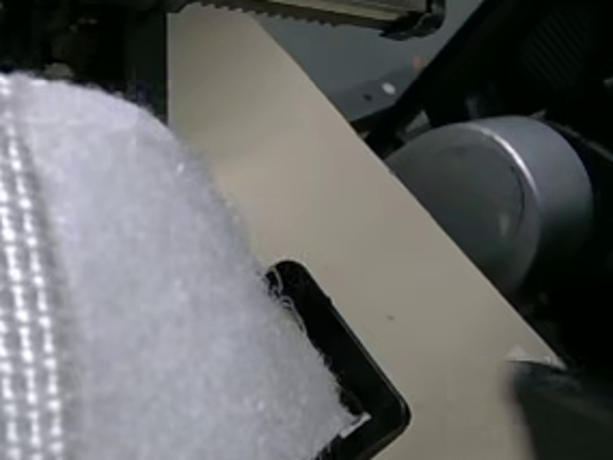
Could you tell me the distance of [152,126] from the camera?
6.4 cm

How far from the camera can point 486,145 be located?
0.392 metres

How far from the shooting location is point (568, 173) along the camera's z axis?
39.4cm

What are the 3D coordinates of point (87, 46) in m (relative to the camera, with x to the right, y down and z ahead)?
(-0.031, -0.026, 0.120)

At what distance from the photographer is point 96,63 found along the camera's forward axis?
0.121m

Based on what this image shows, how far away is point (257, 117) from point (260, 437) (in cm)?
16.4

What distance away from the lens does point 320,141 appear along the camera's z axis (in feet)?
0.736

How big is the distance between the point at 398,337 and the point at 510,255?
0.189 meters

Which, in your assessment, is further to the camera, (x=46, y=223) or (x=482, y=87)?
(x=482, y=87)

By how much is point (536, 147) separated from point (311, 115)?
0.640 ft

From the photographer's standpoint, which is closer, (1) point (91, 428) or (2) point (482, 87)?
(1) point (91, 428)

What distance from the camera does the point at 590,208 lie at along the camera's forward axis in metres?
0.390

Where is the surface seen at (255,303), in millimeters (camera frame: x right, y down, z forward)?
(-4, 6, 68)

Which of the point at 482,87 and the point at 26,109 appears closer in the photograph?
the point at 26,109

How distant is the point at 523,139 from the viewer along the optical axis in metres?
0.397

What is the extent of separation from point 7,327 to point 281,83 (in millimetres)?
186

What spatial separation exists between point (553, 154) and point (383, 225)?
205 mm

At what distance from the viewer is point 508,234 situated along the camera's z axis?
378 mm

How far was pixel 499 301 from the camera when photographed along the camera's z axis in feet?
0.697

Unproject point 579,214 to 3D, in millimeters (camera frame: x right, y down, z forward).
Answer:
(114, -5, 385)
